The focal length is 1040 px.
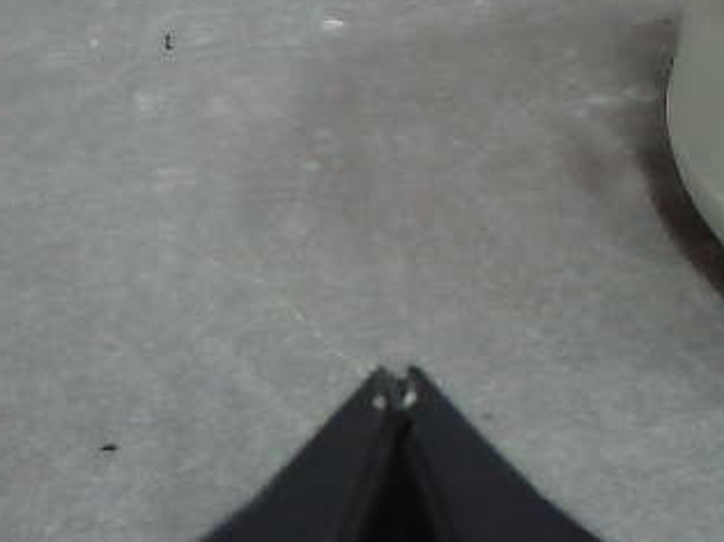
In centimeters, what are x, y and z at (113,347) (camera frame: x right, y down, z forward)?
(-7.4, 2.3, 31.8)

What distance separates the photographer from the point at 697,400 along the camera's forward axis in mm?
295

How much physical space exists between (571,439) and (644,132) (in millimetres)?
171

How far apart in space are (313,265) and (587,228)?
9.6 cm

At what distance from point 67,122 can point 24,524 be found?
0.204 meters

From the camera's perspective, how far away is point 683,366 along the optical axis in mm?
306

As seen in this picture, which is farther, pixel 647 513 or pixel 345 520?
pixel 647 513

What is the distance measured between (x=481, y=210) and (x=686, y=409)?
110mm

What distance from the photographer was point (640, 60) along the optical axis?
46.2cm

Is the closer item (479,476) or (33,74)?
(479,476)

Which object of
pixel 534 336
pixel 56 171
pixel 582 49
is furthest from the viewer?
pixel 582 49

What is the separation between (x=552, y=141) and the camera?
40.8 centimetres

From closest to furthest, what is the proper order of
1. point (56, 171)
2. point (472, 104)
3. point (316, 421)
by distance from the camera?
1. point (316, 421)
2. point (56, 171)
3. point (472, 104)

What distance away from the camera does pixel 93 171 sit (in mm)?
397

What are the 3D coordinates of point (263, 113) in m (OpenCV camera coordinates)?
(-0.041, -0.065, 0.431)

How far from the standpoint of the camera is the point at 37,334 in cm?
32.4

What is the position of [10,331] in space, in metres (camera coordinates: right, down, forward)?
(-0.107, 0.018, 0.325)

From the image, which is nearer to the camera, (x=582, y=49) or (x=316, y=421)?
(x=316, y=421)

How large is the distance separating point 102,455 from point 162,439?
1.6 centimetres

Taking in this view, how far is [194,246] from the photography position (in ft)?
1.173

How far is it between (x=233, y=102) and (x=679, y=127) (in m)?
0.191

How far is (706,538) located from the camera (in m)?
0.259

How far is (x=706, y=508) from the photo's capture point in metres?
0.266
